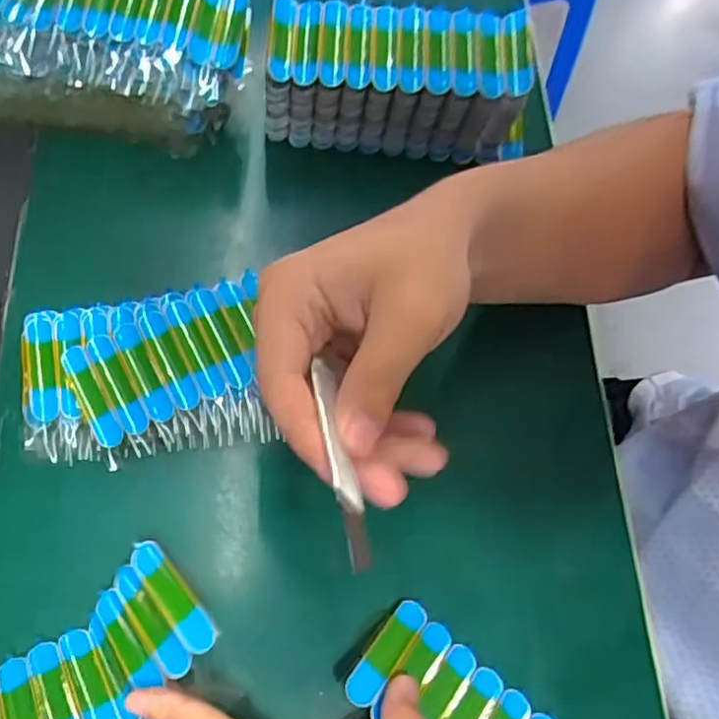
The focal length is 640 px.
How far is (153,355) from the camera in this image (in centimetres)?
34.3

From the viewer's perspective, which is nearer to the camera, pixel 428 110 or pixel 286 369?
pixel 286 369

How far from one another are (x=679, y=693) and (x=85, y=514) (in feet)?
1.02

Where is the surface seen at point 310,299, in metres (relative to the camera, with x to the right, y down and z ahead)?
(-0.020, -0.021, 0.253)

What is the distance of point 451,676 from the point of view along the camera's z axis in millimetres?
299

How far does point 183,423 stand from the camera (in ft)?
1.09

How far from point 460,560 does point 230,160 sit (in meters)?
0.30

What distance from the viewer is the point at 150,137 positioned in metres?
0.43

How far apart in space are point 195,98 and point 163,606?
29.2cm

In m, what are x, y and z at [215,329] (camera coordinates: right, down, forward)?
(-0.081, -0.016, 0.357)

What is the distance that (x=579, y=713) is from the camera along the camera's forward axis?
1.013 ft

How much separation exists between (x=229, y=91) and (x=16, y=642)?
0.35 metres

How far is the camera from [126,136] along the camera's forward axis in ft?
1.41

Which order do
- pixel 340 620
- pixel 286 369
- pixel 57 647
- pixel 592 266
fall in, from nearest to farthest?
pixel 286 369 < pixel 57 647 < pixel 340 620 < pixel 592 266

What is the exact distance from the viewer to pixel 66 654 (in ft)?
0.87

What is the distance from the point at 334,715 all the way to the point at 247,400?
0.542 feet

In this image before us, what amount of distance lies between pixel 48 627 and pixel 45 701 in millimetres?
42

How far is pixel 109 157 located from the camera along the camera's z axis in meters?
0.42

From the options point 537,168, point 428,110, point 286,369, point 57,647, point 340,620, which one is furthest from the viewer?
point 428,110

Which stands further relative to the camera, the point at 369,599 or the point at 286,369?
the point at 369,599

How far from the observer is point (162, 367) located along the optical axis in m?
0.34

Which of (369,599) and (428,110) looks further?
(428,110)

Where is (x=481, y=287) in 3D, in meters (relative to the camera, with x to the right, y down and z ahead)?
(0.056, -0.032, 0.338)
